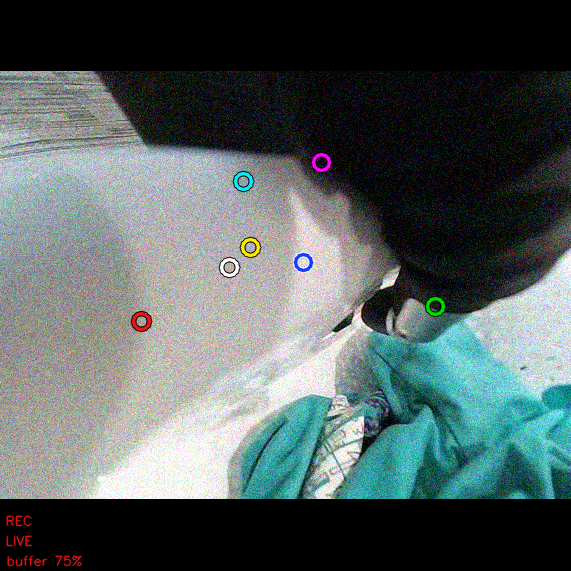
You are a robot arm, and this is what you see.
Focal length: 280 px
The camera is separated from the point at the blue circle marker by 65 millimetres.
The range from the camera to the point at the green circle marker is 78 millimetres.
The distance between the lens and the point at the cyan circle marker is 60 millimetres.
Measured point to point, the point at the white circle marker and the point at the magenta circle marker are 30 millimetres apart.
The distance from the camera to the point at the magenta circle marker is 60 millimetres.
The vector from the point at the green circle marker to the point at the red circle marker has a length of 73 millimetres.
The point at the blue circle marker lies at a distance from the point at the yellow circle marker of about 13 millimetres.
